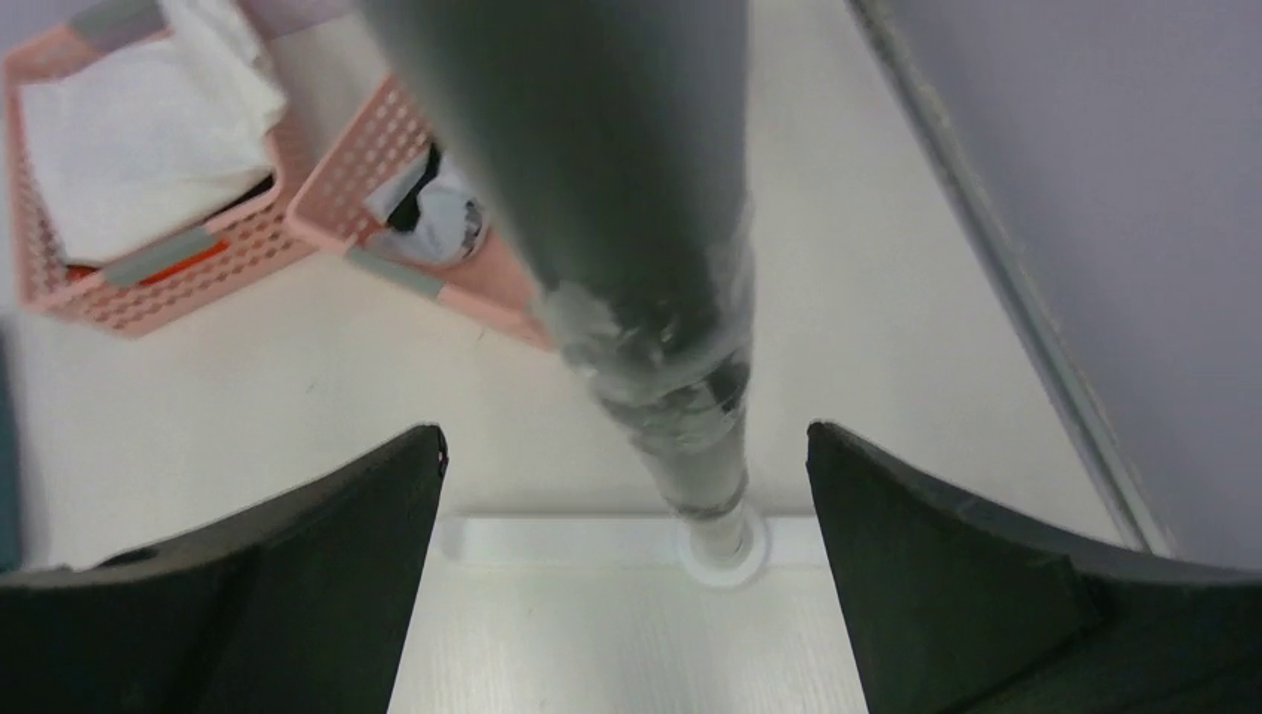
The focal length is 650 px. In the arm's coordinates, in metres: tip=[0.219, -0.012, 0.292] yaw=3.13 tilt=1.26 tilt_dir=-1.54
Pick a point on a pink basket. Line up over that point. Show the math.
Pink basket: pixel (378, 156)
Going straight down, the gripper lands at: (692, 543)
Offset right in the picture ~ -0.229 m
Offset up in the picture ~ 0.290 m
Picture right, in the arm's axes = (cos(yaw), sin(yaw)) = (cos(3.13), sin(3.13)) = (-1.000, 0.012)
Picture up, in the arm's axes = (-sin(yaw), cos(yaw)) = (-0.012, -1.000)
Move = offset right * picture right + offset up * picture up = -0.229 * (-1.000, 0.012) + 0.290 * (-0.012, -1.000) = (0.226, -0.293) m
Goal = tip + move = (0.219, -0.012) + (0.226, -0.293) = (0.445, -0.305) m
Distance to move = sqrt(0.226**2 + (-0.293)**2) = 0.370 m
Lined up before moving (within 0.02 m)? 0.370 >= 0.02, so no
